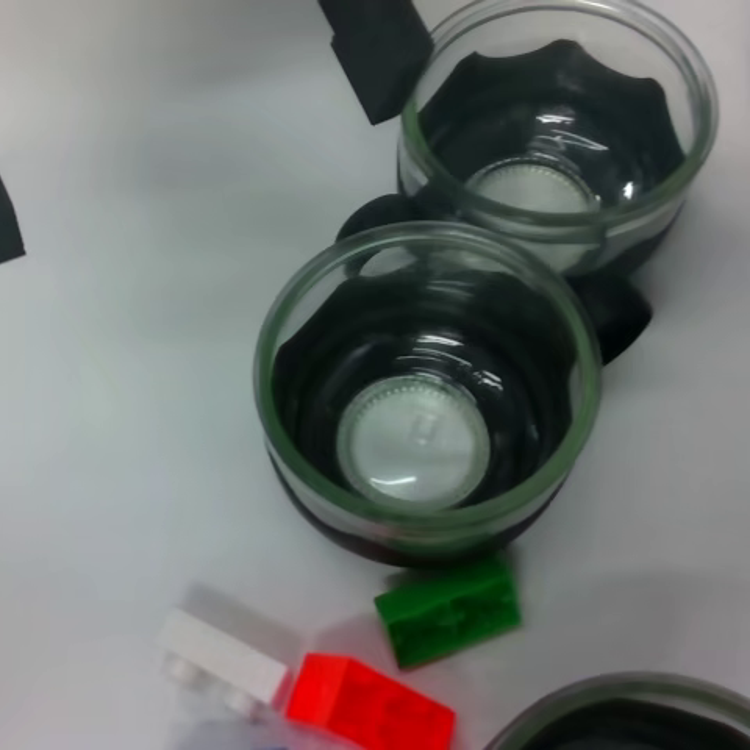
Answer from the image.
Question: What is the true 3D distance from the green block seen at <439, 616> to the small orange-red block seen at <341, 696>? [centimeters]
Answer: 3.1 cm

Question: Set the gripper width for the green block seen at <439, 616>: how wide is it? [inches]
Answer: 0.6 in

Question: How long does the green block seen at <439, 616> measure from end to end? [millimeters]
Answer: 31 mm

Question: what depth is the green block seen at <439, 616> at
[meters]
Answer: 0.220 m

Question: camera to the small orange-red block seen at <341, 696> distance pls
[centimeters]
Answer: 20.6 cm

